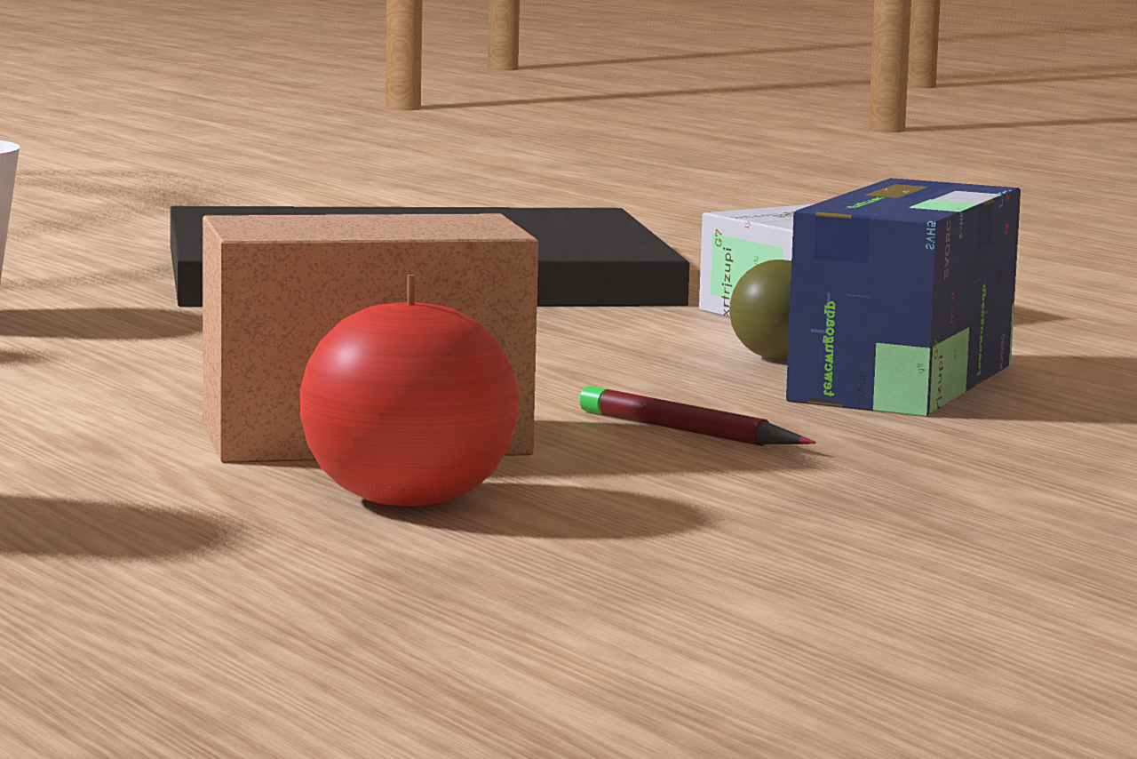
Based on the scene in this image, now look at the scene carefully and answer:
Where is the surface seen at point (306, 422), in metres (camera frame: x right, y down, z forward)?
(-0.088, 0.014, 0.965)

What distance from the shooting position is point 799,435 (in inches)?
42.27

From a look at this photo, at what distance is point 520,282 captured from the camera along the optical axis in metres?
1.046

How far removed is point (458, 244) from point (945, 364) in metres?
0.233

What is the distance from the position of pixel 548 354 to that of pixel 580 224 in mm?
250

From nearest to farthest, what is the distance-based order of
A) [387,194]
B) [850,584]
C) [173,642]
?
[173,642] < [850,584] < [387,194]

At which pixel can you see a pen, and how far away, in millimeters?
[687, 418], 1102 millimeters

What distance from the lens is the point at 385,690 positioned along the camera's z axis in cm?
77.5

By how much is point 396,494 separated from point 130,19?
88.21 inches

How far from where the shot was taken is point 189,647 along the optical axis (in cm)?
80.9

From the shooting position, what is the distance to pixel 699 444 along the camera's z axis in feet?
3.562

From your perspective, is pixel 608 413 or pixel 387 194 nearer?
pixel 608 413

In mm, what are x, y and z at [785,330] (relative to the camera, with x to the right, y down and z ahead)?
(93, -21, 1237)

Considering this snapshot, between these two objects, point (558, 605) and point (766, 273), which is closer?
point (558, 605)

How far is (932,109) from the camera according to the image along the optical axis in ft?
7.758

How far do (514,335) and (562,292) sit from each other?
1.084 ft

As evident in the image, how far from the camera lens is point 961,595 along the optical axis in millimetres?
884

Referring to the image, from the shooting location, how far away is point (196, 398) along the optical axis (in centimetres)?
114.6
